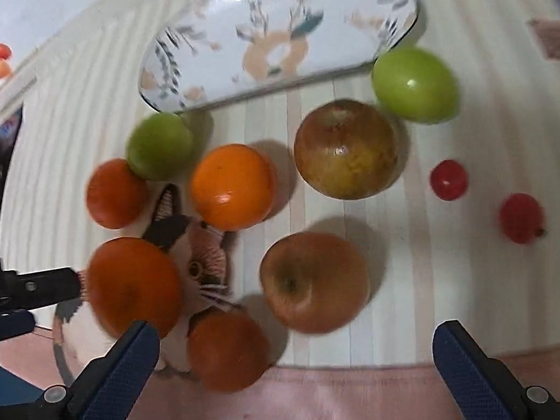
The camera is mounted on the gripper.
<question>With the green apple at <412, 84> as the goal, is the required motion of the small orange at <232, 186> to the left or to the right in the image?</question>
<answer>Right.</answer>
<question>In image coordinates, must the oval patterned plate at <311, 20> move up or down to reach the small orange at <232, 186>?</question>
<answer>Down.</answer>
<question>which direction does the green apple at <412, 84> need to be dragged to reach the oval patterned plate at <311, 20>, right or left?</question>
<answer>Left.</answer>
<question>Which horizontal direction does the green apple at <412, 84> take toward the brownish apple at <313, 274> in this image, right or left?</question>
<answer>Left.</answer>
